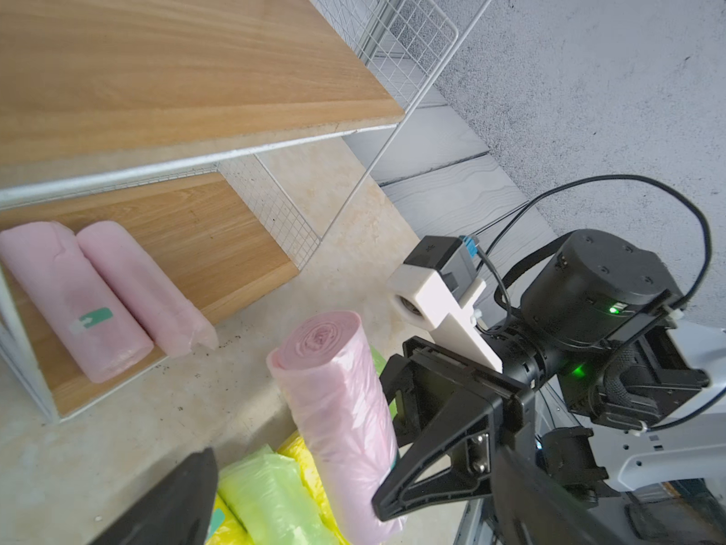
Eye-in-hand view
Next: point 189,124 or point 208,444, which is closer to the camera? point 189,124
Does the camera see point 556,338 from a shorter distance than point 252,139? nope
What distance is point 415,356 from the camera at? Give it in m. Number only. 0.219
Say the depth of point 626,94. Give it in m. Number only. 0.524
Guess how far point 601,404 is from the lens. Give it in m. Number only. 0.229
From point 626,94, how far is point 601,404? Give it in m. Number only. 0.520
